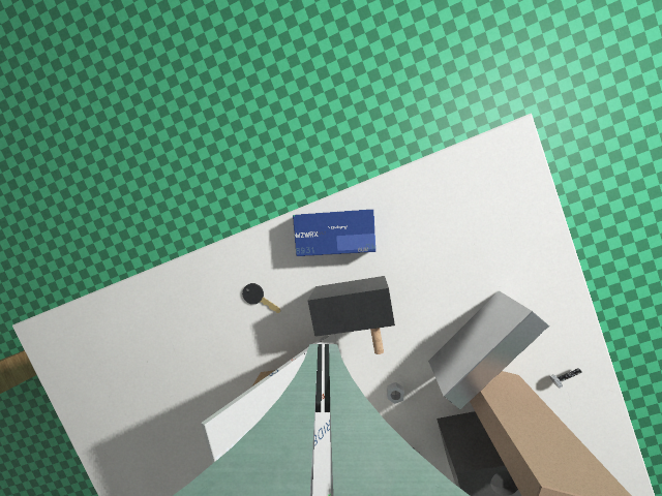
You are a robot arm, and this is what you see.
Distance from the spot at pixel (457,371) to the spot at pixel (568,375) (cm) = 15
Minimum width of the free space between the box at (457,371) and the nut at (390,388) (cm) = 5
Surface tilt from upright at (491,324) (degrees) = 0
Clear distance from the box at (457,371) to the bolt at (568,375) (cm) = 9
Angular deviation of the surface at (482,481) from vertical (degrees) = 90
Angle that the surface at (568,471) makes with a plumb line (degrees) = 0
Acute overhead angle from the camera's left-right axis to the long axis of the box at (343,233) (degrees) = 4
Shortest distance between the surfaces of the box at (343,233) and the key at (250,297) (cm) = 7
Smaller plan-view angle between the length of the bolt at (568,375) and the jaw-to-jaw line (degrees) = 32
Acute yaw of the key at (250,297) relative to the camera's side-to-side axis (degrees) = 24
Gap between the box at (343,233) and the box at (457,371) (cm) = 14
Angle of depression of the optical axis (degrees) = 81
